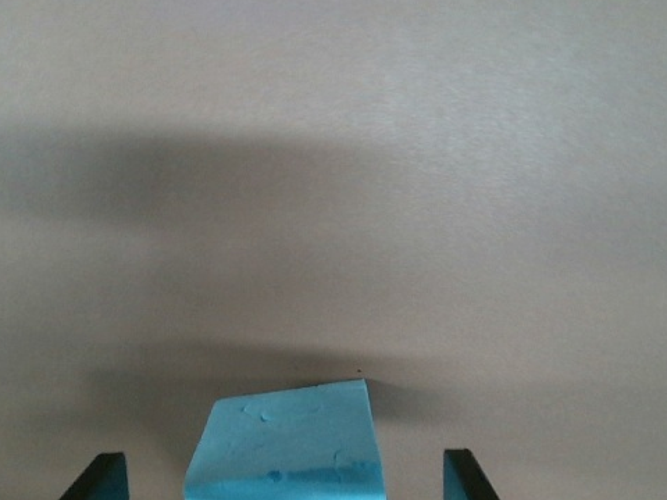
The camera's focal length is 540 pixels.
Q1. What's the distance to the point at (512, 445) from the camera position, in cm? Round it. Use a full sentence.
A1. The point at (512, 445) sits 22 cm from the camera.

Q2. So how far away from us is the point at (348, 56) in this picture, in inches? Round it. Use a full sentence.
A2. The point at (348, 56) sits 7 in from the camera.

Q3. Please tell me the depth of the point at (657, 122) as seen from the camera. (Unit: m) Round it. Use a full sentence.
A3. The point at (657, 122) has a depth from the camera of 0.19 m.

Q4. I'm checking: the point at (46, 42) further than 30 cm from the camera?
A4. no

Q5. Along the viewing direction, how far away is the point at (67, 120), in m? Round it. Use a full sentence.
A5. Looking through the camera, the point at (67, 120) is about 0.19 m away.

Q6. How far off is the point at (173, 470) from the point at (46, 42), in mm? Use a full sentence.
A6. The actual distance between the point at (46, 42) and the point at (173, 470) is close to 170 mm.

